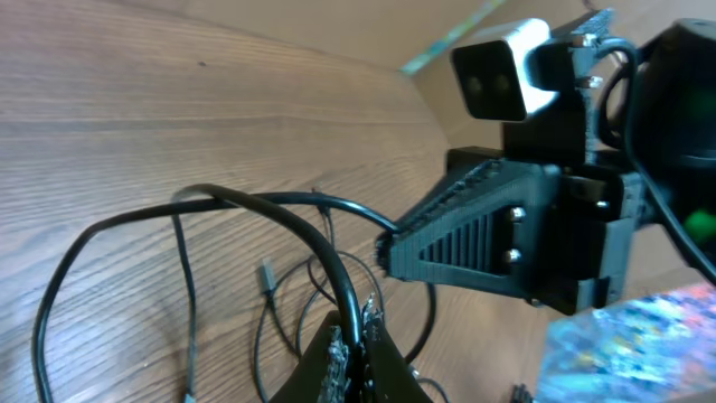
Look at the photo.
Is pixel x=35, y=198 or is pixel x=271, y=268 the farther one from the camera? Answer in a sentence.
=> Of pixel x=35, y=198 and pixel x=271, y=268, the one with the larger depth is pixel x=271, y=268.
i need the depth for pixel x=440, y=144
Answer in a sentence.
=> From where the picture was taken, pixel x=440, y=144 is about 99.0 centimeters away.
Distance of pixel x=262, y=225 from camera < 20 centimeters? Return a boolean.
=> False
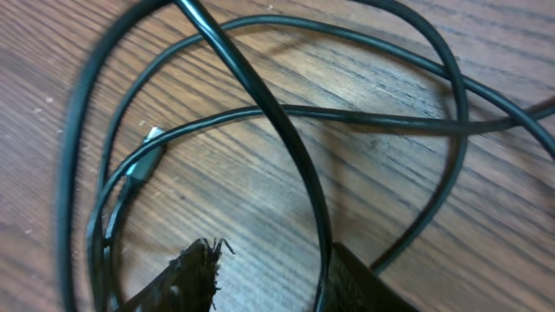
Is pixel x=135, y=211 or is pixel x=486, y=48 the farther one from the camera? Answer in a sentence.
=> Of pixel x=135, y=211 and pixel x=486, y=48, the one with the larger depth is pixel x=135, y=211.
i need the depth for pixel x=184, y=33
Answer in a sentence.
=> From where the picture was taken, pixel x=184, y=33 is about 14.3 centimeters away.
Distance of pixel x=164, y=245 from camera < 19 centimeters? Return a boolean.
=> True
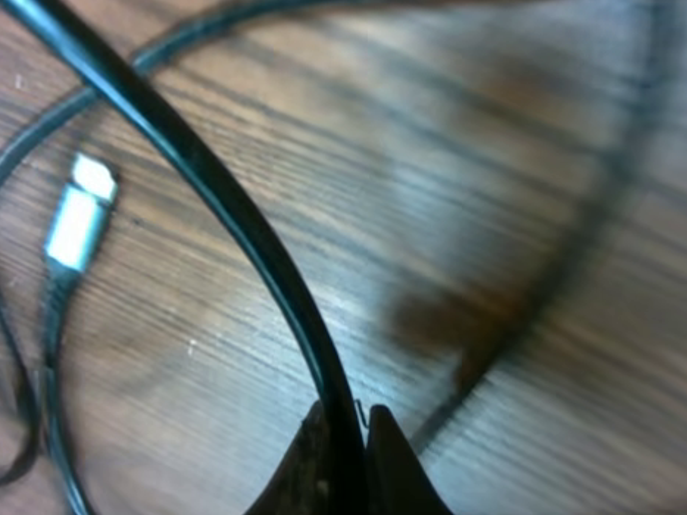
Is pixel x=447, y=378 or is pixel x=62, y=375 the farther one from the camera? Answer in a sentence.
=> Of pixel x=447, y=378 and pixel x=62, y=375, the one with the larger depth is pixel x=62, y=375.
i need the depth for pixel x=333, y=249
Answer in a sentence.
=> From where the picture was taken, pixel x=333, y=249 is about 10.8 centimeters away.
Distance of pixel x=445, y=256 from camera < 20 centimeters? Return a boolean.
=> True
